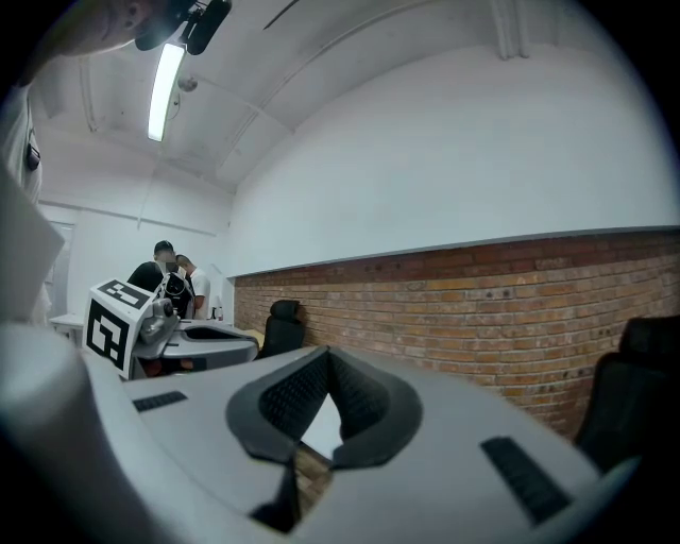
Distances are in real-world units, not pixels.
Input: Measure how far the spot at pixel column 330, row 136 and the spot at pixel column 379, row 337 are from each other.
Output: 154.0 centimetres
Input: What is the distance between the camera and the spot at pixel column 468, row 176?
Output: 54.4 centimetres
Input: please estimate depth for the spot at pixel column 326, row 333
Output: 108.7 centimetres
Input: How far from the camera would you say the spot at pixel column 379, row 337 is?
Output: 86.1 centimetres
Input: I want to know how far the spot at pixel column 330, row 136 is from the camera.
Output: 110.2 centimetres
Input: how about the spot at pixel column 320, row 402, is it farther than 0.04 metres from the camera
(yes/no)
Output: yes
